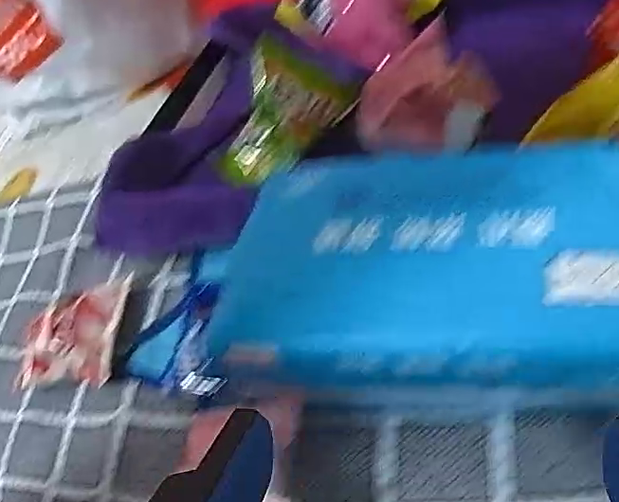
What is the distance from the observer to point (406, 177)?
0.679ft

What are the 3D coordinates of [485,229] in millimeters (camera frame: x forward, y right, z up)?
(180, 56, 7)

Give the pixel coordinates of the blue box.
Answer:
(456, 270)

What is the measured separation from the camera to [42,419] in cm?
28.2

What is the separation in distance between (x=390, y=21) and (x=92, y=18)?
0.803ft

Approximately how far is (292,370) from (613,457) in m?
0.118

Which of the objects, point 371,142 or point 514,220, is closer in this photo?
point 514,220

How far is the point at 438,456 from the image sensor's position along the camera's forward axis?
0.198 m

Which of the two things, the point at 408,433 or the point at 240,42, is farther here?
the point at 240,42

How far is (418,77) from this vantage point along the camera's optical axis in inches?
9.75

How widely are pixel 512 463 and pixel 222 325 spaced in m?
0.112

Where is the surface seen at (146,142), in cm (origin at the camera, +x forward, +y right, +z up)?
(34.6, -10.2, 6.5)

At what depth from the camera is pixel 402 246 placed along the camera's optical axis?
188 millimetres

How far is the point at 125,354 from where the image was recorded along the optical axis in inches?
11.23

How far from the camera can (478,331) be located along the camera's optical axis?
163 mm

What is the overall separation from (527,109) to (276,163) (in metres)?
0.136

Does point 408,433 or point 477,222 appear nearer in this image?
point 477,222

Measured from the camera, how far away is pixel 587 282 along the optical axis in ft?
0.512
